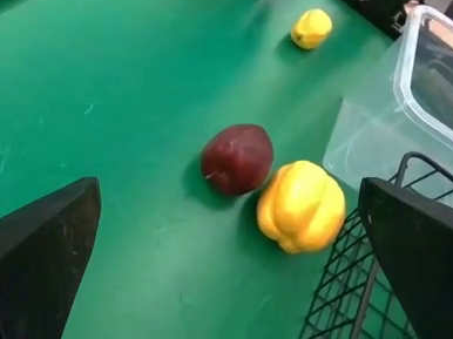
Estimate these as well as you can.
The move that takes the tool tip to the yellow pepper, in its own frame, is 0.080 m right, 0.123 m down and 0.197 m forward.
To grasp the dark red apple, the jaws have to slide right.
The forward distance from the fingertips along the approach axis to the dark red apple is 0.222 m.
